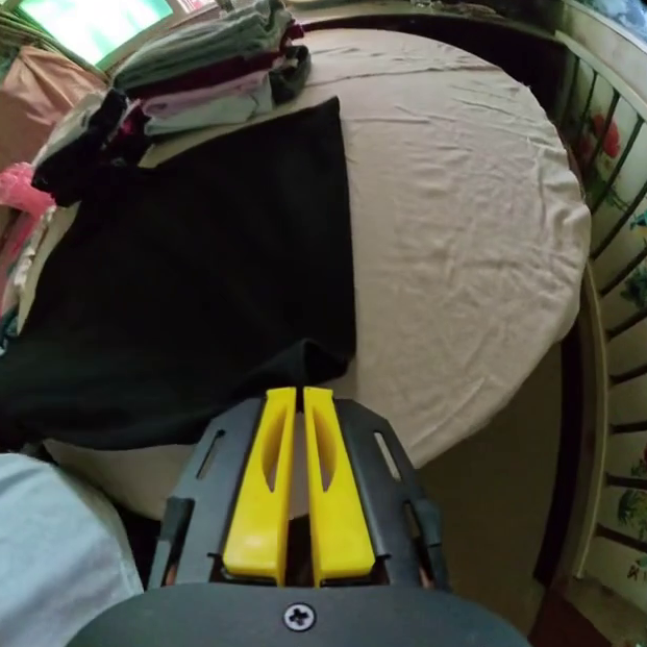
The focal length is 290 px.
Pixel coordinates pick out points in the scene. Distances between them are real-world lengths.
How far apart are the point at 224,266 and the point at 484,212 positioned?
0.357m

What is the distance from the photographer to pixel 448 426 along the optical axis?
26.7 cm

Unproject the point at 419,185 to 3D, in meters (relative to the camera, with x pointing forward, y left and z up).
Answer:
(0.386, -0.133, 0.195)

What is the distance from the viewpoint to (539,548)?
0.761 metres

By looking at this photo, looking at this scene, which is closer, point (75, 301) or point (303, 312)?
point (303, 312)

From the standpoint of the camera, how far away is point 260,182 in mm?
446

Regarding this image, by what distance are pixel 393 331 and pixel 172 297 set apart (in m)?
0.315

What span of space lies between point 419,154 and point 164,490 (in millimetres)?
602

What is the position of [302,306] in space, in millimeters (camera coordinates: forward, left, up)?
(350, 24, 20)

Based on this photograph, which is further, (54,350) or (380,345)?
(54,350)

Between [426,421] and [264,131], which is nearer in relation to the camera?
[426,421]

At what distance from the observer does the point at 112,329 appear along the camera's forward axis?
0.417m

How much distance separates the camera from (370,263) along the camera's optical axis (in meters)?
0.354

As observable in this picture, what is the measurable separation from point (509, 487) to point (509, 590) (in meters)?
0.455

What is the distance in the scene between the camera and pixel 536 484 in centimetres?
87.7

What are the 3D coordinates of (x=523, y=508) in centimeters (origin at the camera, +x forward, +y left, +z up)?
(85.5, -82.5, -67.1)

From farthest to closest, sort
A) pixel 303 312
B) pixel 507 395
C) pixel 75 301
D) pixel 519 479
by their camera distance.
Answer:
pixel 519 479, pixel 75 301, pixel 303 312, pixel 507 395

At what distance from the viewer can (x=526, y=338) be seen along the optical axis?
0.282 metres

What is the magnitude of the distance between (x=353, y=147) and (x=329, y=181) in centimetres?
9.2

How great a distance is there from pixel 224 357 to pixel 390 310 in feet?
0.674

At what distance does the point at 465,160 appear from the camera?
39.1cm

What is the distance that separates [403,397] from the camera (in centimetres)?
28.7

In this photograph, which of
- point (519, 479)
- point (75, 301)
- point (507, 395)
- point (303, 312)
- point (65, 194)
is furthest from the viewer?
point (519, 479)
